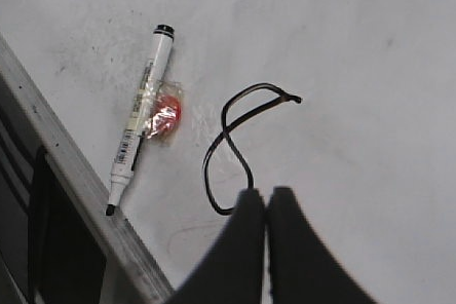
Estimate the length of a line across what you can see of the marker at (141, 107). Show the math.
Physical size ≈ 14.3 cm
Opposite edges: (109, 214), (166, 26)
Apparent size = √((166 − 109)² + (214 − 26)²) = 196 px
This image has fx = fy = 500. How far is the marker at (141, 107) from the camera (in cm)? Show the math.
Depth = focal length × physical size ÷ apparent size = 500 × 14.3 ÷ 196 = 36.5 cm
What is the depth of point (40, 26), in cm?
45.5
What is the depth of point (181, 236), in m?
0.327
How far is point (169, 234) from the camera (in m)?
0.330
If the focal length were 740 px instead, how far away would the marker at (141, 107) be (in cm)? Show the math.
Depth = focal length × physical size ÷ apparent size = 740 × 14.3 ÷ 196 = 54.0 cm
